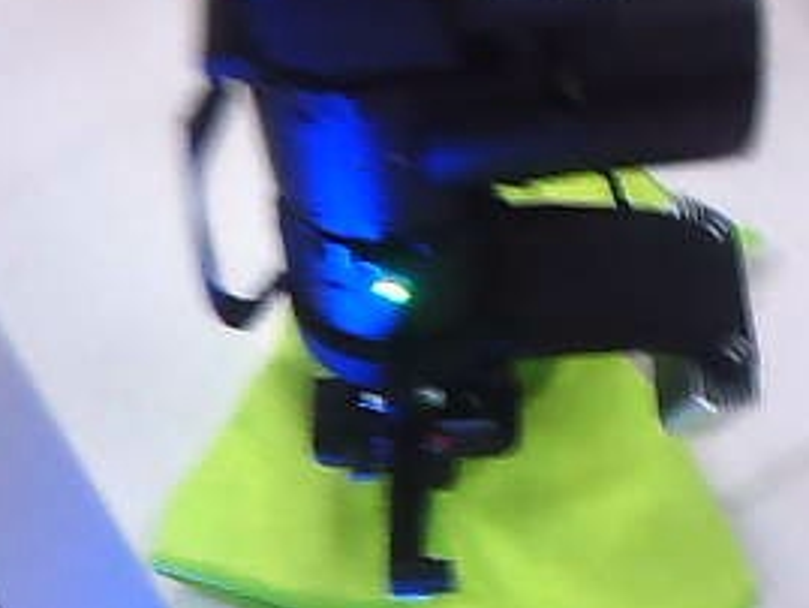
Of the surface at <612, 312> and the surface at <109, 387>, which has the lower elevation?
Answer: the surface at <109, 387>
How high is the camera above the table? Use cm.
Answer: 42.8 centimeters
